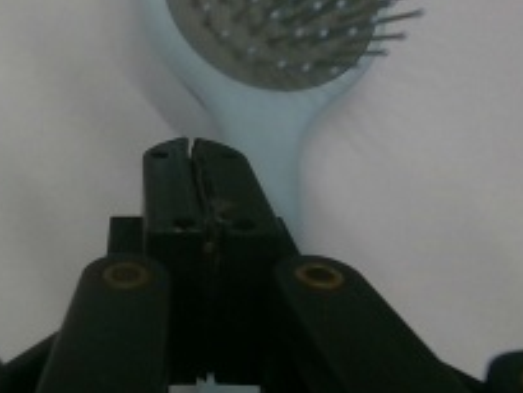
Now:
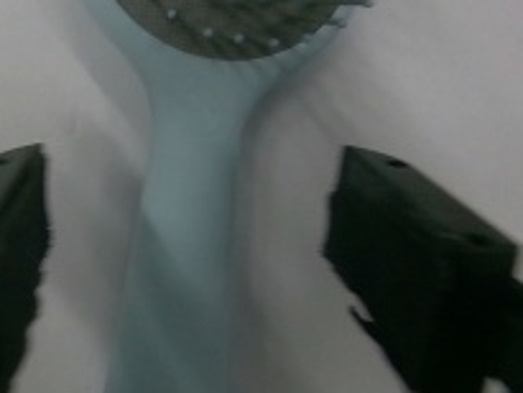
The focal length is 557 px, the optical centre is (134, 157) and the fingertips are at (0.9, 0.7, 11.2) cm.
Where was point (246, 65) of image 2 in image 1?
[298, 93]
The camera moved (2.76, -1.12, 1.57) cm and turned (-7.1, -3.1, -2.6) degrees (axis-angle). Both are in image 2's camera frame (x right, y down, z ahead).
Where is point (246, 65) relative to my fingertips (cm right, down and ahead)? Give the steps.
In image 1: (298, 93)
Lens distortion: small
With the camera's turn undone = (298, 93) rotated by (7.1, 3.1, 2.6) degrees = (340, 28)
Disparity in x = 340 - 246 = 94 px
Pixels from centre = 340 - 134 = 206 px
Depth = (focal length * move right - pixels from centre * move ahead) / disparity = (557 * 2.76 - 206 * 1.57) / 94 = (1537.32 - 323.42) / 94 = 1213.9 / 94 = 12.9 cm
Right of the camera = (x - centre x) * depth / focal length = (246 - 134) * 12.9 / 557 = 2.6 cm
Down from the camera = (y - centre y) * depth / focal length = (65 - 157) * 12.9 / 557 = -2.1 cm
From the fingertips = (right, down, depth) - fingertips = (2.6, -2.1, 12.9) - (0.9, 0.7, 11.2) = (1.7, -2.8, 1.7) cm
Is that point where the fingertips would close? no
